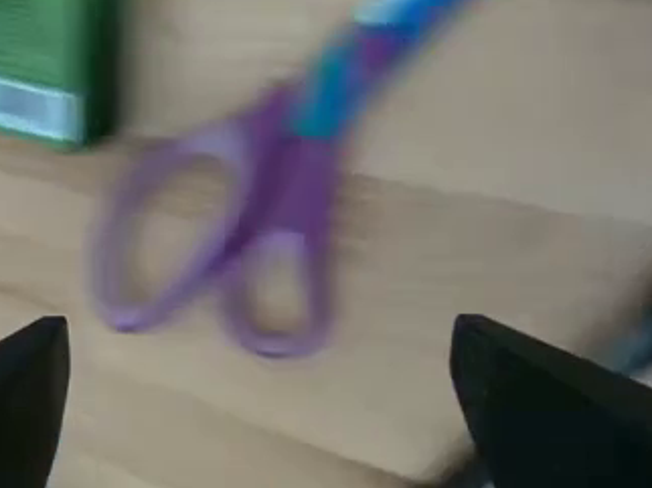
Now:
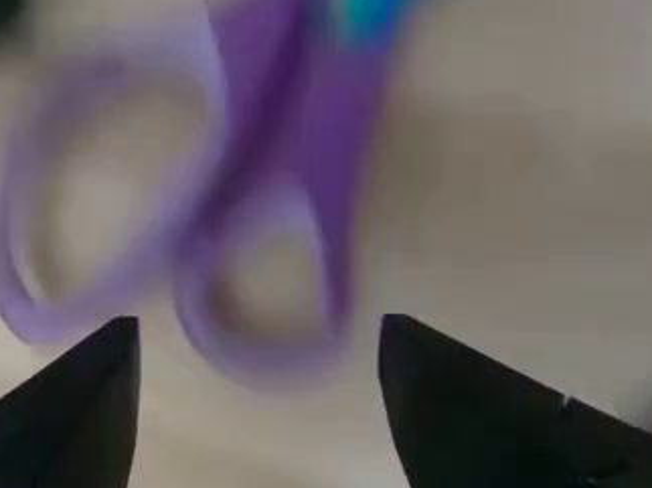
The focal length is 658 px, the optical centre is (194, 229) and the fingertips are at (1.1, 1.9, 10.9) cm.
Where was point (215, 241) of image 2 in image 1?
[241, 262]
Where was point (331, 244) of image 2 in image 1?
[315, 265]
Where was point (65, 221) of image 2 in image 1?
[146, 250]
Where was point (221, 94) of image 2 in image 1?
[242, 167]
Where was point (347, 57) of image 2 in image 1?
[315, 147]
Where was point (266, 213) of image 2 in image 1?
[269, 243]
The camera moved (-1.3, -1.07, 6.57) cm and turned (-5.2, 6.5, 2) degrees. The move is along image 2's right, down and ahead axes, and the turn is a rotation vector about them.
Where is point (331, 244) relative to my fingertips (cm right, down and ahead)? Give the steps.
In image 1: (315, 265)
Lens distortion: small
With the camera's turn undone = (315, 265) rotated by (5.2, -6.5, -2) degrees = (239, 202)
Parallax in x = 239 - 331 = -92 px
Pixels from centre = 239 - 194 = 45 px
Depth = (focal length * move right - pixels from centre * move ahead) / parallax = (658 * (-1.3) - 45 * 6.57) / (-92) = (-855.4 - 295.65) / (-92) = -1151.05 / (-92) = 12.5 cm
Right of the camera = (x - centre x) * depth / focal length = (331 - 194) * 12.5 / 658 = 2.6 cm
Down from the camera = (y - centre y) * depth / focal length = (244 - 229) * 12.5 / 658 = 0.3 cm
From the fingertips = (right, down, depth) - fingertips = (2.6, 0.3, 12.5) - (1.1, 1.9, 10.9) = (1.5, -1.6, 1.6) cm
Would the fingertips close on that exact spot? no
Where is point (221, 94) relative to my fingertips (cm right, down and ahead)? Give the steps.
In image 1: (242, 167)
Lens distortion: small
With the camera's turn undone = (242, 167) rotated by (5.2, -6.5, -2) degrees = (164, 106)
Parallax in x = 164 - 221 = -57 px
Pixels from centre = 164 - 194 = -30 px
Depth = (focal length * move right - pixels from centre * move ahead) / parallax = (658 * (-1.3) - (-30) * 6.57) / (-57) = (-855.4 - (-197.1)) / (-57) = -658.3 / (-57) = 11.5 cm
Right of the camera = (x - centre x) * depth / focal length = (221 - 194) * 11.5 / 658 = 0.5 cm
Down from the camera = (y - centre y) * depth / focal length = (94 - 229) * 11.5 / 658 = -2.4 cm
From the fingertips = (right, down, depth) - fingertips = (0.5, -2.4, 11.5) - (1.1, 1.9, 10.9) = (-0.6, -4.3, 0.6) cm
Would the fingertips close on that exact spot? no
